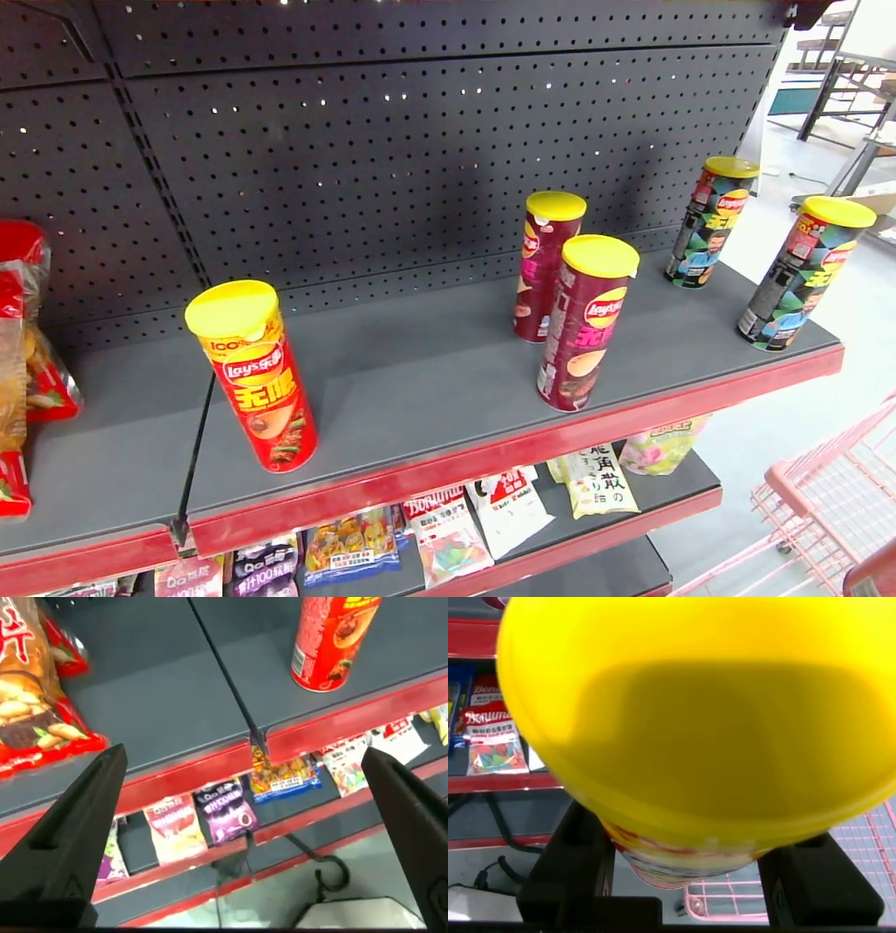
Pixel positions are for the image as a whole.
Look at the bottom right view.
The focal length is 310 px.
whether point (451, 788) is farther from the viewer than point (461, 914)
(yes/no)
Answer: no
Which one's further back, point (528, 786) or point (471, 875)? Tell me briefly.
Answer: Point (471, 875) is further away.
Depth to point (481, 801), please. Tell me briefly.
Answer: That's 1003 mm.
